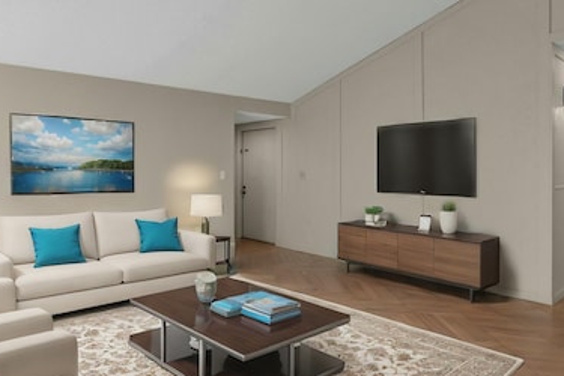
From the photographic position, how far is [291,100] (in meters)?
6.90

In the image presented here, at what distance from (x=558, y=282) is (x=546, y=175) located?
1087 millimetres

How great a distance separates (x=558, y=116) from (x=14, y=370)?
501 centimetres

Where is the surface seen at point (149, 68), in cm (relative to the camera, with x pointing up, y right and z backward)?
(136, -151, -494)

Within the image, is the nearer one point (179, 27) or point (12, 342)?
point (12, 342)

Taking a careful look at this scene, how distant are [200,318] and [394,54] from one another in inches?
169

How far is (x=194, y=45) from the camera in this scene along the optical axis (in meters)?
4.68

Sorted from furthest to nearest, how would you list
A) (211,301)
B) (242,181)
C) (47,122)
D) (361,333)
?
(242,181) → (47,122) → (361,333) → (211,301)

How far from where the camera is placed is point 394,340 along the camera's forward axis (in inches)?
140

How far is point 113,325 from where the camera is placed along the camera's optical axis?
3566 millimetres

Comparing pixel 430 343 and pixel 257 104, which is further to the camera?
pixel 257 104

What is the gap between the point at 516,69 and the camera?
4829 millimetres

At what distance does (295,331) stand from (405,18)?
4.01 metres

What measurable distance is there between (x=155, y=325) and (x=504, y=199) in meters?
3.68

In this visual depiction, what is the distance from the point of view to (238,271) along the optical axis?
5587mm

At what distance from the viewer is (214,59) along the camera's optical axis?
16.7 ft

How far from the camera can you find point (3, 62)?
4127 mm

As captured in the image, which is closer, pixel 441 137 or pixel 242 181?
pixel 441 137

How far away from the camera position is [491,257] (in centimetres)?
483

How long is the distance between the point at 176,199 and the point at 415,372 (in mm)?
3604

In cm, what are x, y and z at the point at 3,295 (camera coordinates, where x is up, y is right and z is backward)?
(-72, -185, -280)

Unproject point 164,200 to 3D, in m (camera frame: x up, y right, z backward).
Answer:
(-0.16, -1.50, -5.57)

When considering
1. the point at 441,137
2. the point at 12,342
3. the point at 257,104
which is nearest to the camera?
the point at 12,342
